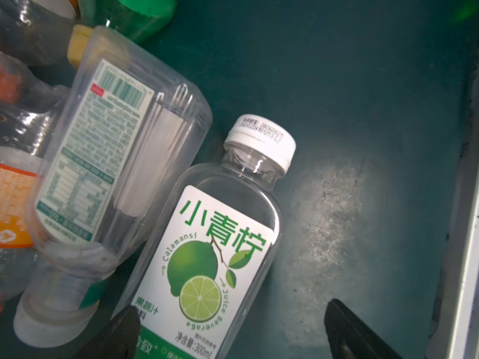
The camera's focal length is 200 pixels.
Q: If one arm comes in from the left edge of the photo and another from the right, which arm is nearer to the green bottle at [136, 17], right or left?
A: left
Q: In the camera view, is neither 'the gripper is right of the green bottle at [136, 17]' nor 'the green bottle at [136, 17] is left of the gripper' false?
A: yes
Q: With y measured upward from the image's bottom edge, is the y of the white cap at [255, 131] greater than the y of the green bottle at [136, 17]?
A: no
